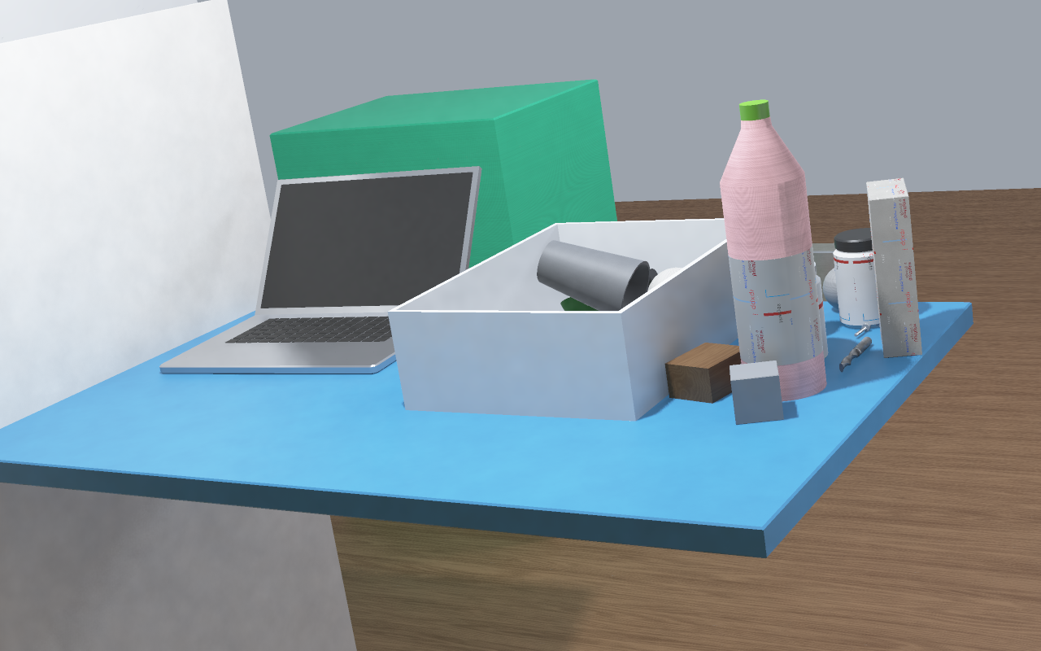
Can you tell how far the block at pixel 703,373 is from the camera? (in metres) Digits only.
1.66
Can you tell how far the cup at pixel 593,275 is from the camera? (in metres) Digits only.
1.73
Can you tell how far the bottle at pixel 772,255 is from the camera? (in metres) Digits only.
1.59
